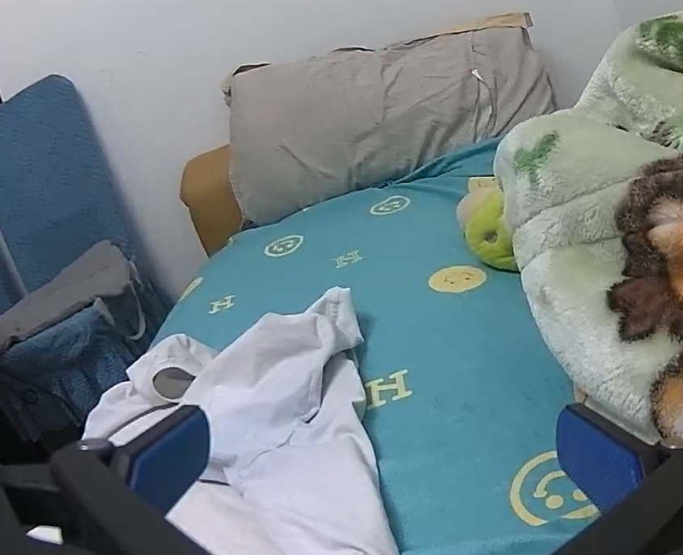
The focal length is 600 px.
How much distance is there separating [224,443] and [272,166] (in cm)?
76.5

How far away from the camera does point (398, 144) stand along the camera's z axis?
43.72 inches

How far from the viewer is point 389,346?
60.5cm

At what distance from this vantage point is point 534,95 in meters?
1.067

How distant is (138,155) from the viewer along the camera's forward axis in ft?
4.551

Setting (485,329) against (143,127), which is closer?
(485,329)

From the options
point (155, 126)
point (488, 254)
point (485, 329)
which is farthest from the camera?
point (155, 126)

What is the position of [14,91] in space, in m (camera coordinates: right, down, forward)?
(-0.868, -0.482, 1.348)

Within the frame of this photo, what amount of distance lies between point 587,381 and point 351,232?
0.727 meters

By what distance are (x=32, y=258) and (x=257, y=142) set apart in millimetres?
719

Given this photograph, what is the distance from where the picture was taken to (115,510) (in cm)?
7.2

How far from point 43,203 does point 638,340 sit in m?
1.465

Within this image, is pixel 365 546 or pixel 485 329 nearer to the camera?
pixel 365 546

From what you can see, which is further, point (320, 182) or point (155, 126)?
point (155, 126)

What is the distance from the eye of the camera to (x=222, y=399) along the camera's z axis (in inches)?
22.76

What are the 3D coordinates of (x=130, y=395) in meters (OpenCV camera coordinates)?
(-0.257, 0.142, 0.682)

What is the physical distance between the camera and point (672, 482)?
0.074 metres

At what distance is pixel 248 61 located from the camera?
4.228ft

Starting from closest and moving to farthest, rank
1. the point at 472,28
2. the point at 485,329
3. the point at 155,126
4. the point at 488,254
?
the point at 485,329 < the point at 488,254 < the point at 472,28 < the point at 155,126

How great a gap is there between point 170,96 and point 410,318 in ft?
3.156

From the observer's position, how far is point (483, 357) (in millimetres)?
530

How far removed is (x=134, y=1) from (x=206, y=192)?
0.511m

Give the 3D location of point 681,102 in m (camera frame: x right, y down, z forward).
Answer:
(0.211, -0.111, 0.318)
